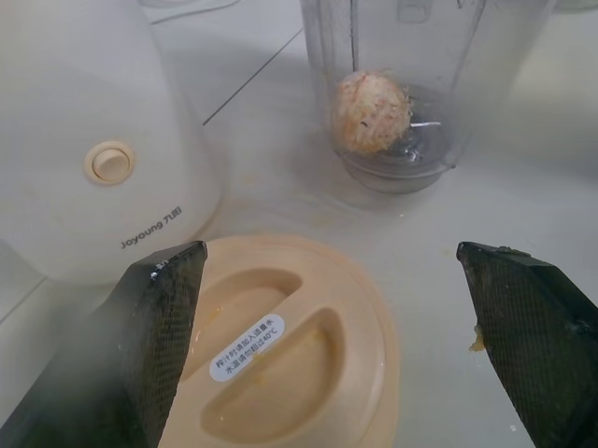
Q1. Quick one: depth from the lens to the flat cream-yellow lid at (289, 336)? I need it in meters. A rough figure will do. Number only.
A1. 0.16

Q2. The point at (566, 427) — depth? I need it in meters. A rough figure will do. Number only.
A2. 0.06

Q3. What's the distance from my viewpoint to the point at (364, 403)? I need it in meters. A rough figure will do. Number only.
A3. 0.15

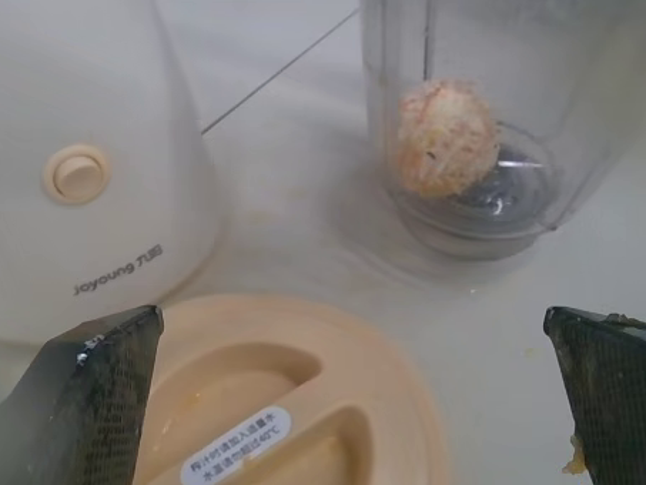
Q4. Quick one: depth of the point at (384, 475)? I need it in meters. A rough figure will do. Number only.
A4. 0.17

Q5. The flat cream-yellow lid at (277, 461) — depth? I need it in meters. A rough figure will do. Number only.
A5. 0.17

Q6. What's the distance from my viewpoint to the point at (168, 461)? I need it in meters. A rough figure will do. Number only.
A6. 0.18

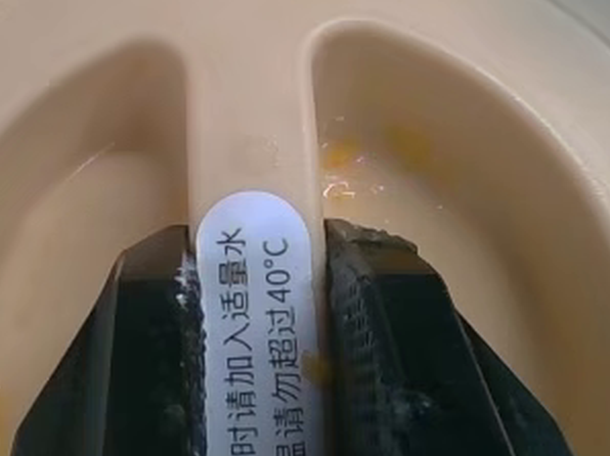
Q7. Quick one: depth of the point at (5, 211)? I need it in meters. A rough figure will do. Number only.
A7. 0.11

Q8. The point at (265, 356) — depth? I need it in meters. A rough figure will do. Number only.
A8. 0.08

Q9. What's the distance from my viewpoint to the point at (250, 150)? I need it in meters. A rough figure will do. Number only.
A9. 0.10

